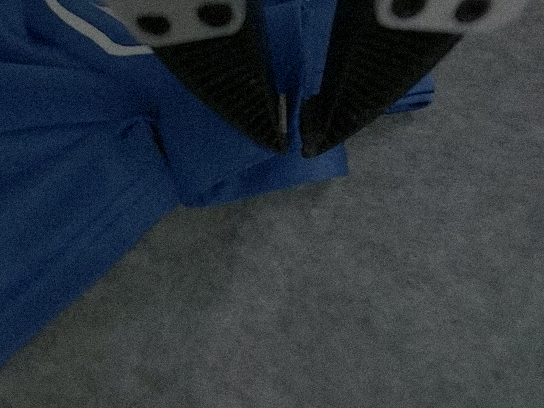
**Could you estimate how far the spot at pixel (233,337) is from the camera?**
5.3 inches

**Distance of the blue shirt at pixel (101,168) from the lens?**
5.6 inches

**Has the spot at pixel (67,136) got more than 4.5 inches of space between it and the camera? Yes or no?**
yes

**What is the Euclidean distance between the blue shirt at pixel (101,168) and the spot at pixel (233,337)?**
3.1 inches

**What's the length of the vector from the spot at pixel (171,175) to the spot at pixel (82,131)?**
1.4 inches

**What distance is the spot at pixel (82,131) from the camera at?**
5.7 inches

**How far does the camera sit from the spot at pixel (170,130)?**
5.5 inches

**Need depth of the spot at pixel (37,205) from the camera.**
5.3 inches

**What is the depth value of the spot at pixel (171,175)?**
5.8 inches

